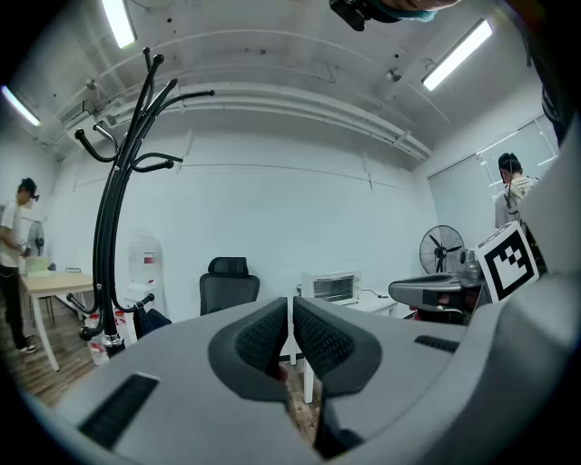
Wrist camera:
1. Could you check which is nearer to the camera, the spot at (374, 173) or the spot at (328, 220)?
spot at (328, 220)
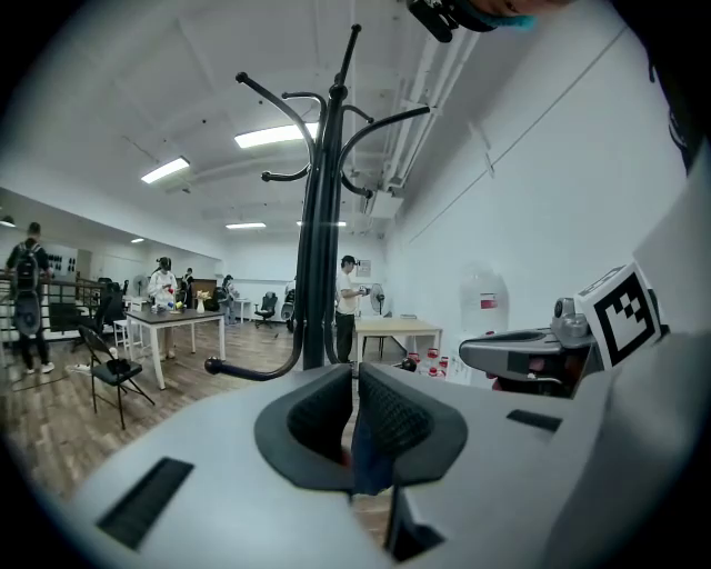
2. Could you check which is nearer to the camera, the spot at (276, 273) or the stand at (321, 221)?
stand at (321, 221)
